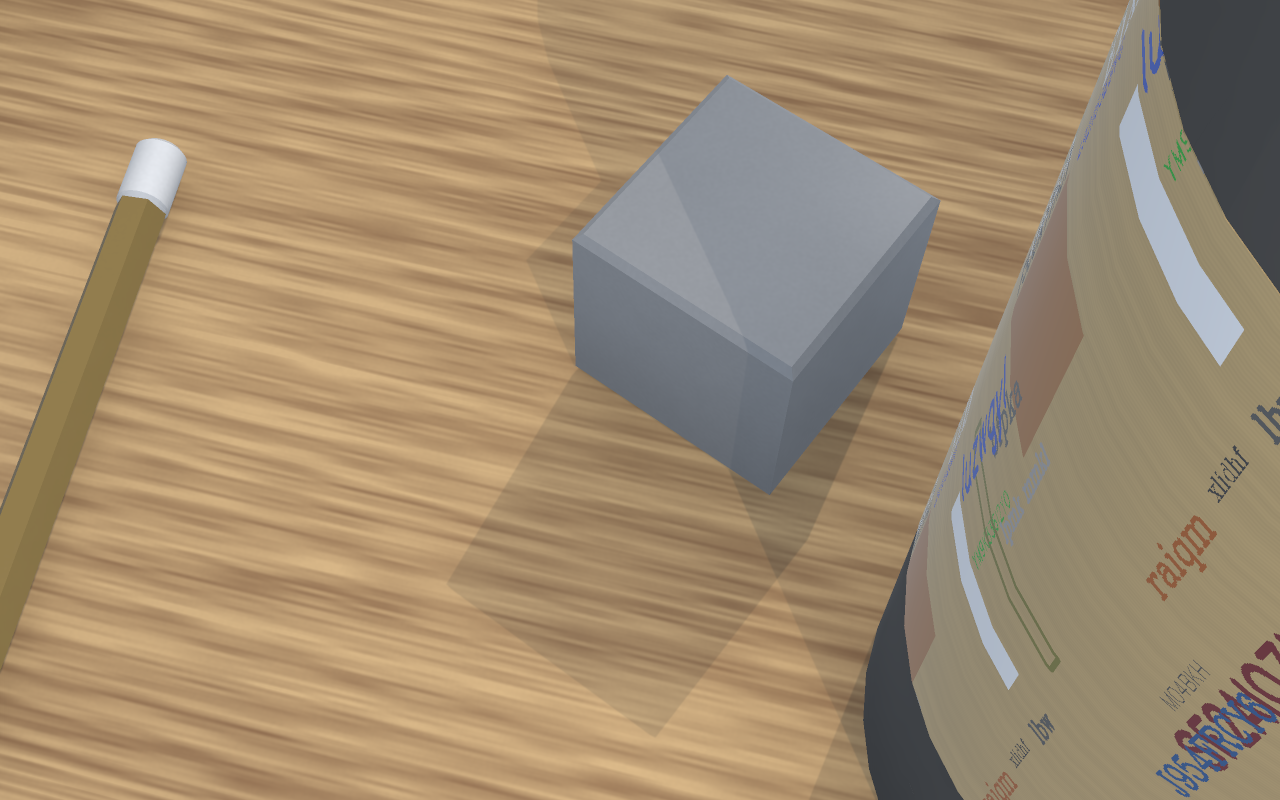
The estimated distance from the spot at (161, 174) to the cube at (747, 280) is 11.2 centimetres.
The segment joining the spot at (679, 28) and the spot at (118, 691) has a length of 16.0 centimetres.
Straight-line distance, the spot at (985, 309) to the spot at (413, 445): 10.2 centimetres.
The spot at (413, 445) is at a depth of 27.7 centimetres.
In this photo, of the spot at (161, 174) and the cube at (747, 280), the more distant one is the spot at (161, 174).
